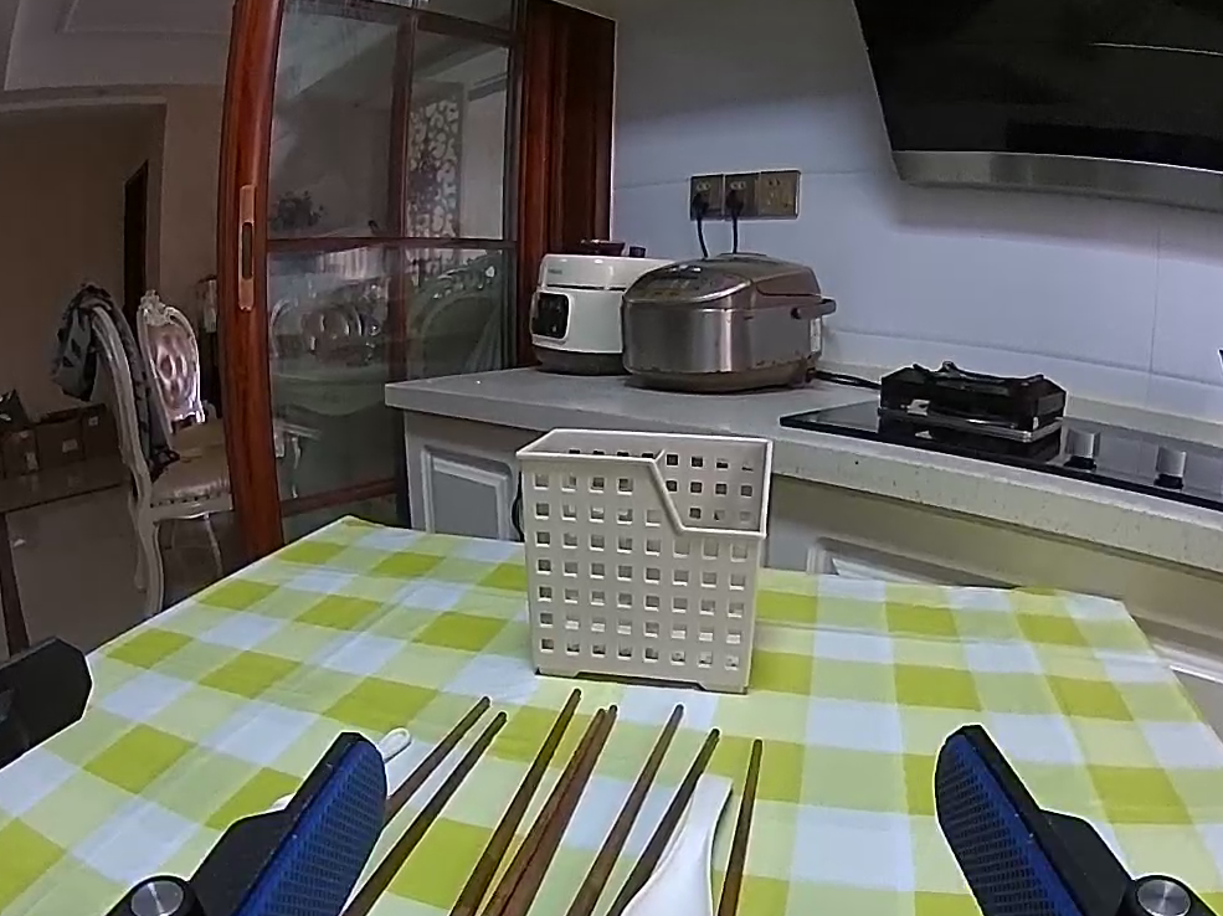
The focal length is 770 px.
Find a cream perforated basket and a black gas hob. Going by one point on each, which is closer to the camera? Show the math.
Cream perforated basket: pixel (646, 534), depth ≈ 45.2 cm
Black gas hob: pixel (1018, 428), depth ≈ 85.8 cm
Compare the depths: 45.2 < 85.8
Closer: cream perforated basket
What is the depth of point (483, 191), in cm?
155.7
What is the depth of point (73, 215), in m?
3.751
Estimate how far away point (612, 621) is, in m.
0.474
